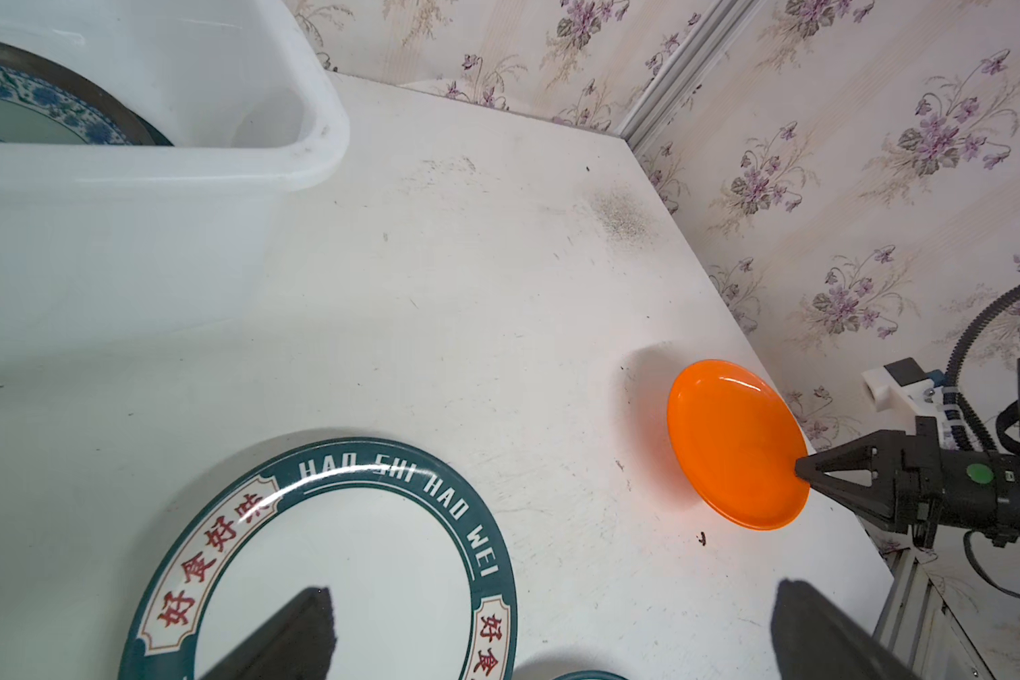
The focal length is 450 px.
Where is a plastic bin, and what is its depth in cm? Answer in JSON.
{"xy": [77, 244], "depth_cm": 16.4}
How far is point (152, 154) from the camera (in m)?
0.149
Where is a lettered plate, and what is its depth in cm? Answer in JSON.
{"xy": [357, 517], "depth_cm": 26.1}
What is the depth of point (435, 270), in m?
0.389
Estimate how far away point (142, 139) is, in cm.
26.8
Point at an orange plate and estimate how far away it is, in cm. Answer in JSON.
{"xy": [734, 430], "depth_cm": 44.3}
